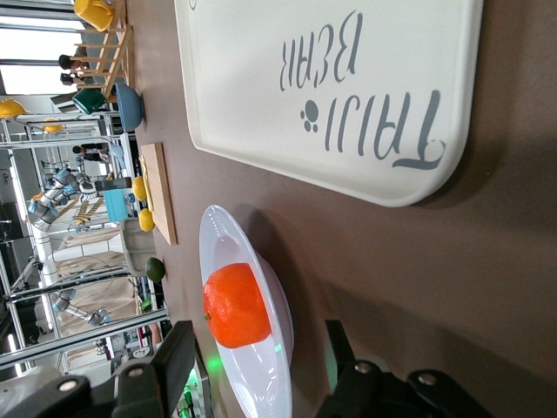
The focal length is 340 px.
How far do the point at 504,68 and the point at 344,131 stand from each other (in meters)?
0.082

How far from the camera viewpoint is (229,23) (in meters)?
0.292

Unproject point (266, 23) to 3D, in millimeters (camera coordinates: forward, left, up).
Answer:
(233, 10, 130)

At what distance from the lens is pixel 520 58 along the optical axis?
0.103m

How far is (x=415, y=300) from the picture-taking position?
0.158 m

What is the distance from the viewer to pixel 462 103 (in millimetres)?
115

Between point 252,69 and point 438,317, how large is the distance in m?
0.217

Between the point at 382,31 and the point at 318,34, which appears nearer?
the point at 382,31

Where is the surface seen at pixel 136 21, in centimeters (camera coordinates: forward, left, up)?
(80.0, 34.6, 45.3)

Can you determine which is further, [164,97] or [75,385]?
[164,97]

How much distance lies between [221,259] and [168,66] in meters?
0.369

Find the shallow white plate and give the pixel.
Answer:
(274, 370)

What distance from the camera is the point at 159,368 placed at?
0.117 metres

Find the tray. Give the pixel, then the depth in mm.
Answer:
[348, 96], 171 mm

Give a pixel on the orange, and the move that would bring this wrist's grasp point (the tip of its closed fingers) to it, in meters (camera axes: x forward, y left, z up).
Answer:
[235,305], offset (0.115, 0.027, -0.019)

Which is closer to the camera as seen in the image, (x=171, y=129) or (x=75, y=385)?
(x=75, y=385)

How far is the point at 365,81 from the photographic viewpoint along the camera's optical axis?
6.26 inches

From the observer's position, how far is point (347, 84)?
0.170 meters

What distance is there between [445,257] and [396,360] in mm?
71

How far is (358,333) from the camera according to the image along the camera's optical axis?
20.4 centimetres
